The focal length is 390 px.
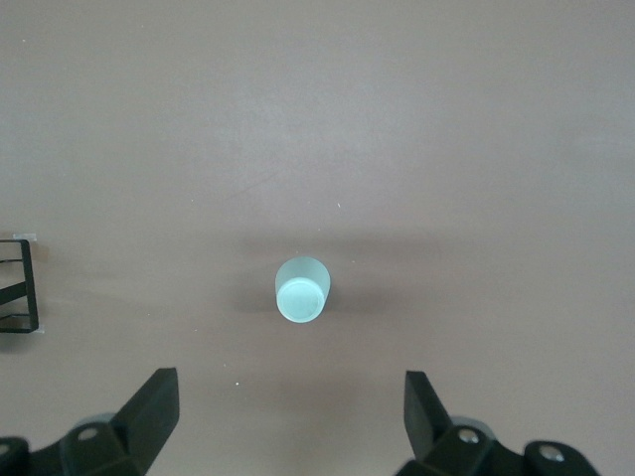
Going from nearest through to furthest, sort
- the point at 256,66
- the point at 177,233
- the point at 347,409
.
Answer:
the point at 256,66
the point at 177,233
the point at 347,409

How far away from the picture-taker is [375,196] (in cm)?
51.9

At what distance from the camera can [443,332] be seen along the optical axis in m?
0.549

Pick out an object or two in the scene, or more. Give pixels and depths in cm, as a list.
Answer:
- pale mint-green tapered tumbler [301, 289]: 44.9 cm

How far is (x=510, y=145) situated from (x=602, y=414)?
16.97 inches

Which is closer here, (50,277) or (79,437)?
(79,437)

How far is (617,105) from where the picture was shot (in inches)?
19.75

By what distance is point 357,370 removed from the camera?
1.830ft

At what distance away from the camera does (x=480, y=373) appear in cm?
55.9

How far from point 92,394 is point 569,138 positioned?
763 millimetres

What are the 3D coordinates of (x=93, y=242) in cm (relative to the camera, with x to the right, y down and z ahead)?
(-30.8, 0.7, 52.8)

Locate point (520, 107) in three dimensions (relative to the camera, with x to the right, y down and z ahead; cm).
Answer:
(26.7, -17.2, 50.2)

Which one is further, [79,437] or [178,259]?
[178,259]

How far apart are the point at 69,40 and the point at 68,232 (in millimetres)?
247

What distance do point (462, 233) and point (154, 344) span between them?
463 millimetres

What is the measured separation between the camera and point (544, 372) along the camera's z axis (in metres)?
0.559

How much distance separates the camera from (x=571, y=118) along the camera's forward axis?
0.504m

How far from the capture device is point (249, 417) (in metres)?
0.570
